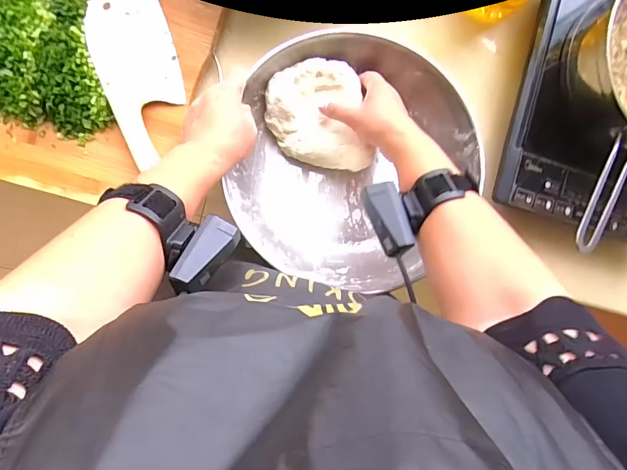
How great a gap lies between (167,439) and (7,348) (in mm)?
120

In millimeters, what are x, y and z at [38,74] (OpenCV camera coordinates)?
(-302, -176, 424)

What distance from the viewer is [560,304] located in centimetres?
26.9

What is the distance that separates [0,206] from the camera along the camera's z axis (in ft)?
3.91

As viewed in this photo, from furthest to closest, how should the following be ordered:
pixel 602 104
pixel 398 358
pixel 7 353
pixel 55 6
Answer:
pixel 602 104 → pixel 55 6 → pixel 7 353 → pixel 398 358

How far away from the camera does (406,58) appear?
19.78 inches

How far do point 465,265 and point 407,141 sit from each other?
0.15m

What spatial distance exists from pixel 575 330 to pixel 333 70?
373mm

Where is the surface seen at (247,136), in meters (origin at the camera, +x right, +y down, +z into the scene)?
(-0.069, -0.103, 0.403)

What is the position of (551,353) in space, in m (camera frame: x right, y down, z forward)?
(0.144, 0.072, 0.234)

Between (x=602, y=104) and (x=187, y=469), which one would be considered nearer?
(x=187, y=469)

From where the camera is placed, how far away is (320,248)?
1.653 ft

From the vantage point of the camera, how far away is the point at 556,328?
0.25 m

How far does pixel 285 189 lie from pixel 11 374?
369 millimetres

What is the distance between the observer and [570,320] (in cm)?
25.5

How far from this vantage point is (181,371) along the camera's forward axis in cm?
14.7

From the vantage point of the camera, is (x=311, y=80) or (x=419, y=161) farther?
(x=311, y=80)

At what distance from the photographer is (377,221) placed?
365mm

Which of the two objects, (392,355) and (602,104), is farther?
(602,104)

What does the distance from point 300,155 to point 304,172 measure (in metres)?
0.03

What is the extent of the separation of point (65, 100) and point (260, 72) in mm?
222

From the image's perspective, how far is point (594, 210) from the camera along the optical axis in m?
0.46

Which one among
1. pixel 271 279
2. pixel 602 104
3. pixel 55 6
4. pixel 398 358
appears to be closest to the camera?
pixel 398 358
